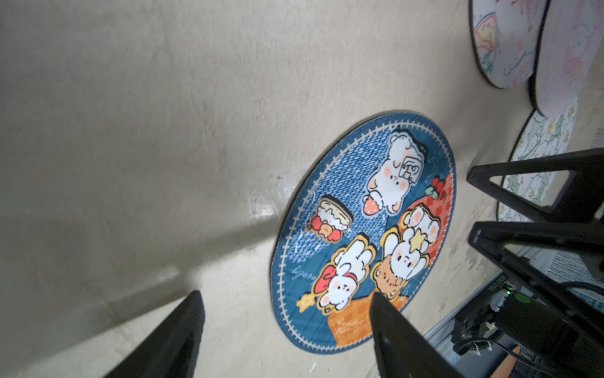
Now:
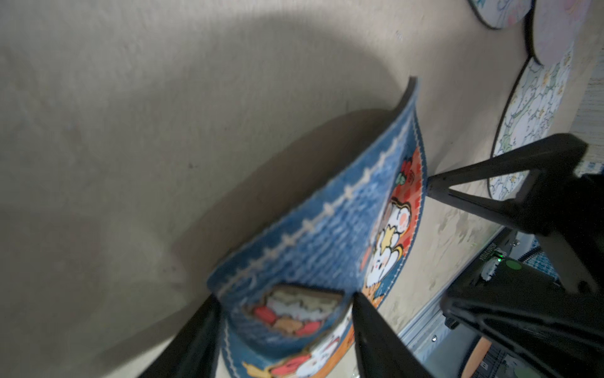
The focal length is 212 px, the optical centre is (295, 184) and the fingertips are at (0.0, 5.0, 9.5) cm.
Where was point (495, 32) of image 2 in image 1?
[502, 91]
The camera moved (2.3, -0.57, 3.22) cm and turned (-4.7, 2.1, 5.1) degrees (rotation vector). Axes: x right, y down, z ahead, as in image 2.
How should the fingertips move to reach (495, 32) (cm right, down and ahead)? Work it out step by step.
In image 1: (502, 91)
Lens distortion: small, but non-square pixels can throw off triangulation
Depth ≈ 14.2 cm
Right of the camera ≈ 13.5 cm
Down from the camera ≈ -9.6 cm
Offset = (right, down, depth) - fingertips = (13.5, -9.6, 14.2) - (0.0, 5.0, 9.5) = (13.5, -14.6, 4.7) cm
If I closed now, would that point be between the fingertips? no
